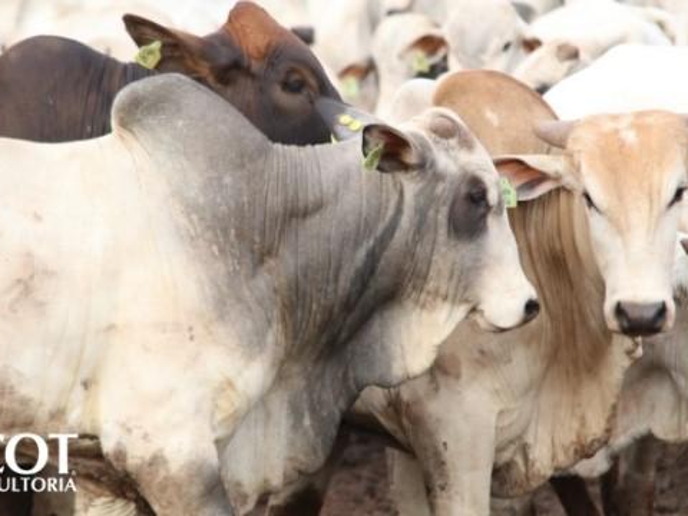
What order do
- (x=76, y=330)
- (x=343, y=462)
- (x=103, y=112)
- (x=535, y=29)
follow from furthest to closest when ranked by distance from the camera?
(x=535, y=29)
(x=343, y=462)
(x=103, y=112)
(x=76, y=330)

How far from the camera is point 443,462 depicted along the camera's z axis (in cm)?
1242

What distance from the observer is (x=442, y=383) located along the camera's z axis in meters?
12.5

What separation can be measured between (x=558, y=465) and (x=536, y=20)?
1319cm

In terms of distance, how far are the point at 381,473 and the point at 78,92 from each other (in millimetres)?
4780

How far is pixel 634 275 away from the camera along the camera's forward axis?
38.5 feet

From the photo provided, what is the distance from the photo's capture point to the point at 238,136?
35.4 feet

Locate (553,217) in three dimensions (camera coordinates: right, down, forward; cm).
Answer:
(61, -12, 1273)

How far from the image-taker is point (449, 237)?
11.2m

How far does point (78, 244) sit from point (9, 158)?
34cm

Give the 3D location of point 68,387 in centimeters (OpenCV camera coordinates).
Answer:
(-65, 31, 1026)

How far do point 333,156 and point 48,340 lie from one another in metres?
1.28

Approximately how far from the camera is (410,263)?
11226 millimetres

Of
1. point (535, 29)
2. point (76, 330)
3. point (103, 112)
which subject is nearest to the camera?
point (76, 330)

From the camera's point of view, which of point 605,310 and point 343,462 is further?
point 343,462

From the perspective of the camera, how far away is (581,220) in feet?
40.9

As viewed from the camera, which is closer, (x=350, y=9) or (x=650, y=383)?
(x=650, y=383)

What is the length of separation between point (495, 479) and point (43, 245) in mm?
3037

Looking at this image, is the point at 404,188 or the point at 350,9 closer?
the point at 404,188

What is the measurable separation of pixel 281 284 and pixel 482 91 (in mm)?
2940

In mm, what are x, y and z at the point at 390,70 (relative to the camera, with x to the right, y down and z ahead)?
(271, -1088, 25359)

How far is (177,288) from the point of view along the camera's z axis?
1035cm

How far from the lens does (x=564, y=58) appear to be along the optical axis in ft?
67.7
